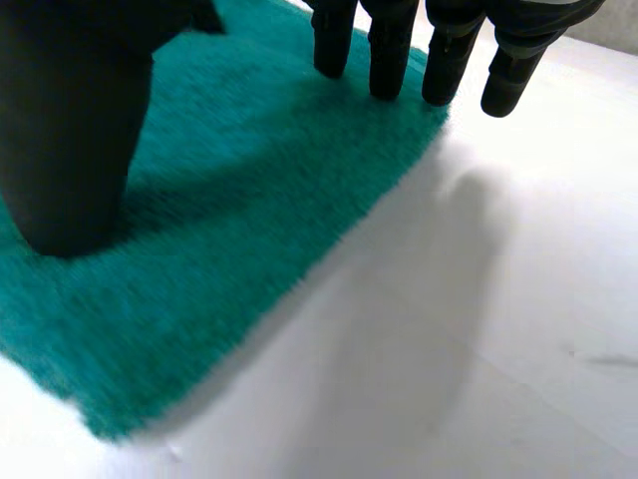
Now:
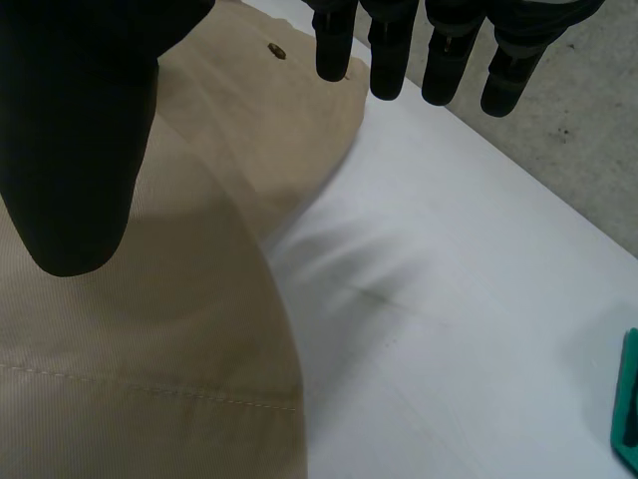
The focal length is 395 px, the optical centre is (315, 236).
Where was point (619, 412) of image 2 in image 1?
out of view
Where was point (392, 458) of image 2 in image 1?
out of view
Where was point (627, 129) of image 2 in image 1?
out of view
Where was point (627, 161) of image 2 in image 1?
out of view
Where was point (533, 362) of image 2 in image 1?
out of view
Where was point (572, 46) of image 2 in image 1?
out of view
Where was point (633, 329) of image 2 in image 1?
out of view
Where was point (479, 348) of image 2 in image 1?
out of view
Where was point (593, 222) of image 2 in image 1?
out of view
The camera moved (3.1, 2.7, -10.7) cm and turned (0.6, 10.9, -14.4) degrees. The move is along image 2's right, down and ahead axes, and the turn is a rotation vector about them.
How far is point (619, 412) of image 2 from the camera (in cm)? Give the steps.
In image 1: out of view, so can't triangulate
Estimated depth ≈ 26.6 cm
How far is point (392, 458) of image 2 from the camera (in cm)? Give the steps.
In image 1: out of view, so can't triangulate
Estimated depth ≈ 17.4 cm
